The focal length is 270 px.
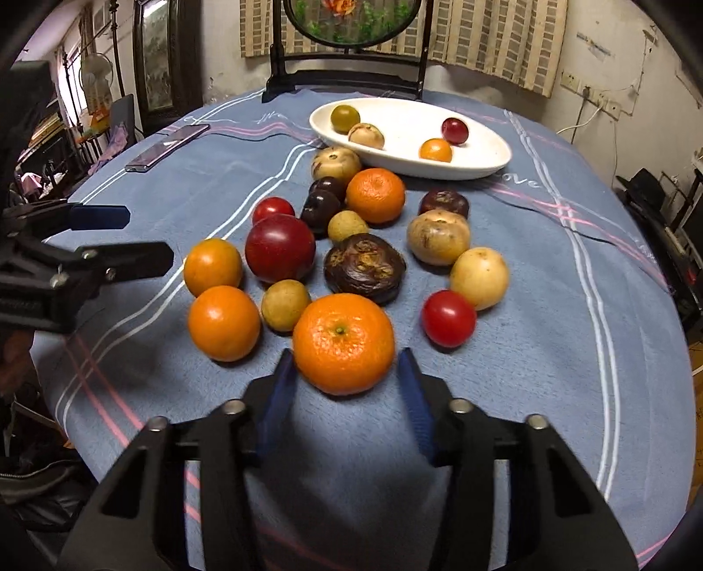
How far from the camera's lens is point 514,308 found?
0.497ft

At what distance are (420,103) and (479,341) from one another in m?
0.394

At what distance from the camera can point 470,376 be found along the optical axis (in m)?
0.126

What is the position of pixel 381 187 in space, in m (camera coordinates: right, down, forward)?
(0.024, -0.071, 0.185)

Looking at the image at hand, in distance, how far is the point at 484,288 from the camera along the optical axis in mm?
134

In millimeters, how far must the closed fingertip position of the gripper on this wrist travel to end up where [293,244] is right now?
68

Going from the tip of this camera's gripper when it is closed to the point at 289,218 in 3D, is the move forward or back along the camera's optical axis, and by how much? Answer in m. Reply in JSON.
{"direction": "forward", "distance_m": 0.020}

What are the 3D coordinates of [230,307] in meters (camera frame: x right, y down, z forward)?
(-0.053, 0.009, 0.114)

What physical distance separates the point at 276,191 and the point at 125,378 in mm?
195

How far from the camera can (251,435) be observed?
2.58 inches

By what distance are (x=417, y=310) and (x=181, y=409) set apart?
0.140m

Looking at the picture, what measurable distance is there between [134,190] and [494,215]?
415mm

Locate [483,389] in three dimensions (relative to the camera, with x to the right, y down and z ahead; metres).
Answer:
(0.070, 0.054, 0.121)

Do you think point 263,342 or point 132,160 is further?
point 132,160

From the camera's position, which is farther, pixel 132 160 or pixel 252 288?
pixel 132 160

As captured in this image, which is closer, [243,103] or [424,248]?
[424,248]

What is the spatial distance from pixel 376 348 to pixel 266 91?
0.635 metres

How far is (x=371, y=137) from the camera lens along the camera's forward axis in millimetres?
245

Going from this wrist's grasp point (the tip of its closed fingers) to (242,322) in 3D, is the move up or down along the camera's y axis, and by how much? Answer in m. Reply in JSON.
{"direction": "up", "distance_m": 0.020}

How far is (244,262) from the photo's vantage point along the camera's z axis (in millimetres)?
173

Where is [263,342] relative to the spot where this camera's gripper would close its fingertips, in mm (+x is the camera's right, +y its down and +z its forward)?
(-45, -7, 6)

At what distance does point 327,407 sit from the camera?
0.379 feet

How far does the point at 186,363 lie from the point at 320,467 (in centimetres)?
8.8

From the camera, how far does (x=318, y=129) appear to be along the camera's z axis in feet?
0.815

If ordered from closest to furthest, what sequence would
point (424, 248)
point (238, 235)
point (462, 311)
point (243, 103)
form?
1. point (462, 311)
2. point (424, 248)
3. point (238, 235)
4. point (243, 103)

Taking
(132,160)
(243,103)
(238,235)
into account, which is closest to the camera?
(238,235)

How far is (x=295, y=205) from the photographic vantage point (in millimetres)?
216
